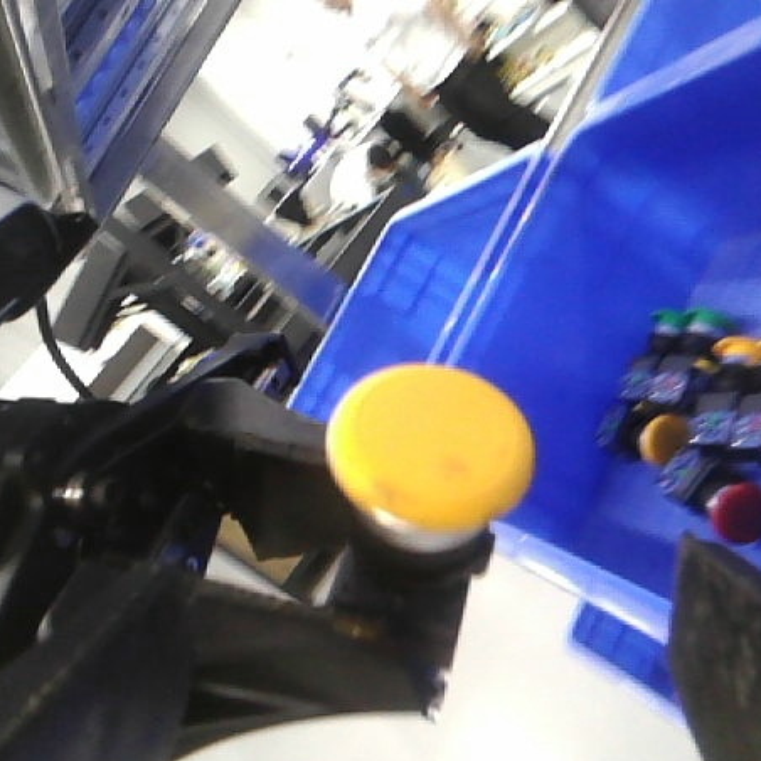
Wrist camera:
The yellow button at (x=430, y=447) has a width of 3.7 cm.
The z-distance from the camera to the yellow button at (x=430, y=447) is 14.4 cm.
